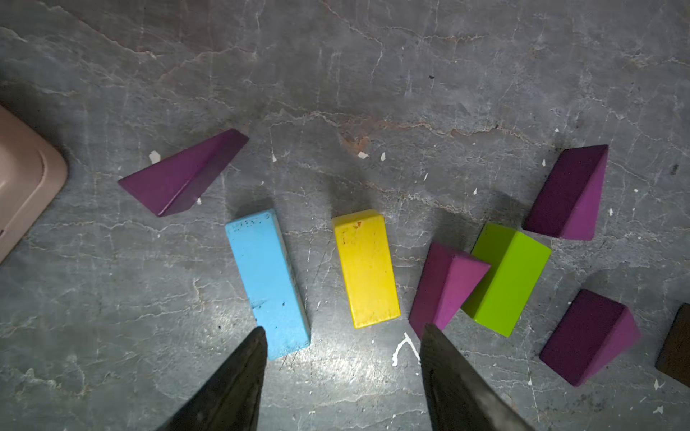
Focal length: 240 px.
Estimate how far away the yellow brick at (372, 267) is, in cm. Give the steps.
True span: about 2.9 cm
Edge pixels: (343, 273), (392, 263)
Apparent span = sqrt((392 - 343)^2 + (273 - 263)^2) = 50 px
Depth = focal length * true span / apparent span = 240 * 2.9 / 50 = 13.9 cm
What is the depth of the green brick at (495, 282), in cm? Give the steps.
True span: about 5.9 cm
Edge pixels: (476, 322), (521, 232)
Apparent span = sqrt((521 - 476)^2 + (322 - 232)^2) = 101 px
Depth = focal length * true span / apparent span = 240 * 5.9 / 101 = 14.0 cm
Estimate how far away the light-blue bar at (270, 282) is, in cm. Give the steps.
True span: about 8.6 cm
Edge pixels: (248, 215), (293, 352)
Apparent span = sqrt((293 - 248)^2 + (352 - 215)^2) = 144 px
Depth = focal length * true span / apparent span = 240 * 8.6 / 144 = 14.3 cm
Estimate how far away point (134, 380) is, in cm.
15.7
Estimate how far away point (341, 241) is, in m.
0.14
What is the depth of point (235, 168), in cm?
15.2
